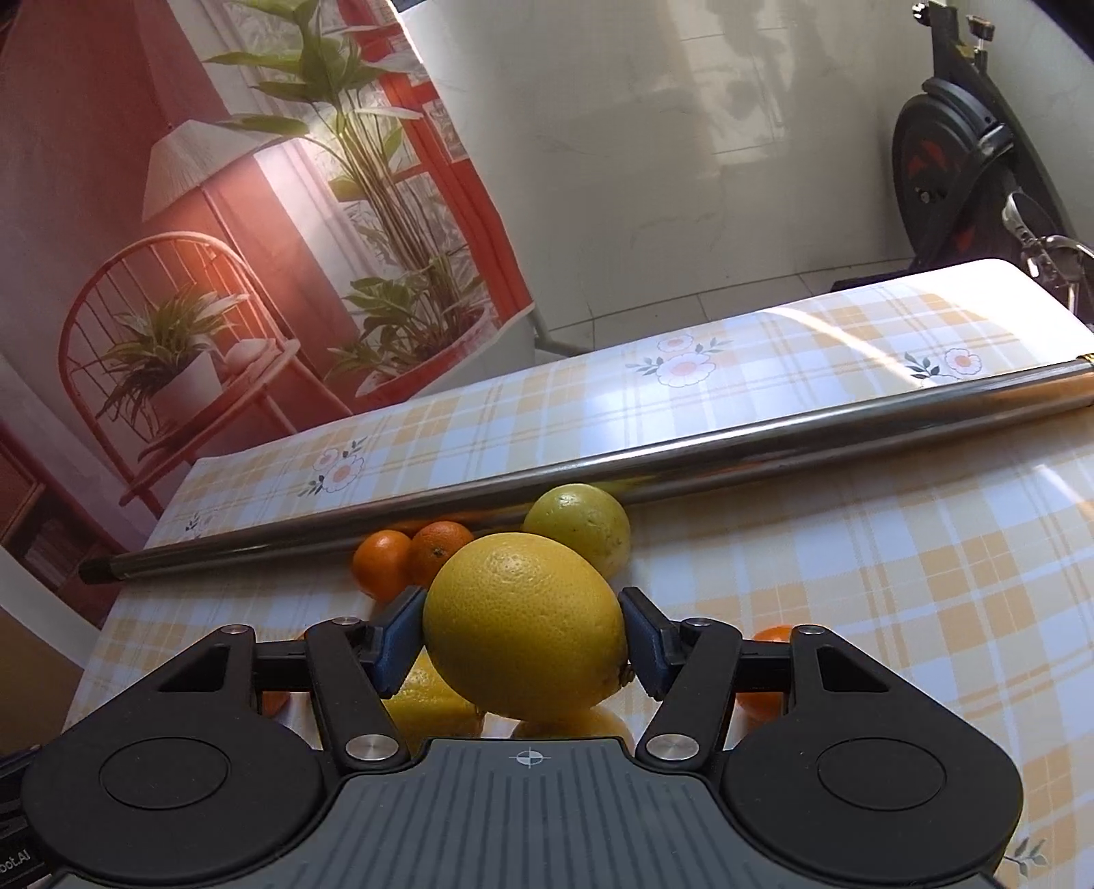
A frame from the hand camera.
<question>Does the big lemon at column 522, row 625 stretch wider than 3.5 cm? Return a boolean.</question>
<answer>true</answer>
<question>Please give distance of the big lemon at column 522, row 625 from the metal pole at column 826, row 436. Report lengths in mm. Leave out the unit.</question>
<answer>181</answer>
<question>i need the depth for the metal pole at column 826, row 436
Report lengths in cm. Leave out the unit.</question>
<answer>21.0</answer>
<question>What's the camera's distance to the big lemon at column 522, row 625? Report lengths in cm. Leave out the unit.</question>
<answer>11.0</answer>
